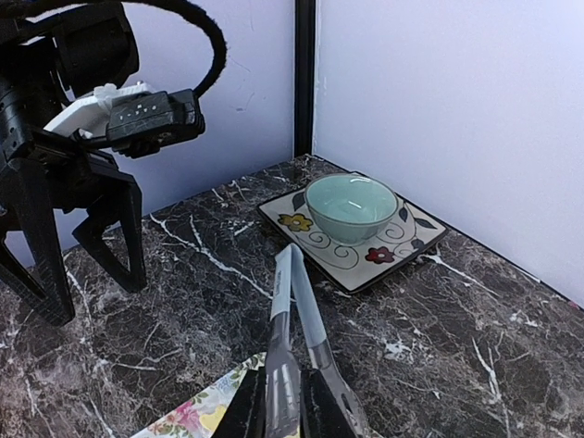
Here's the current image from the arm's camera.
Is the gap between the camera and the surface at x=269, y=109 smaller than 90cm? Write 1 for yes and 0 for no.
1
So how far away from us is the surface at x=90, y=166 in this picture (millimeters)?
~168mm
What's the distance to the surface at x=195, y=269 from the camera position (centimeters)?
~38.4cm
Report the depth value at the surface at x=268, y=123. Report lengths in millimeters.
~626mm
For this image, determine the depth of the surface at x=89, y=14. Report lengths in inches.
~6.4in
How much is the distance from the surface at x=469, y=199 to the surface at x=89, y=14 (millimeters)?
~529mm
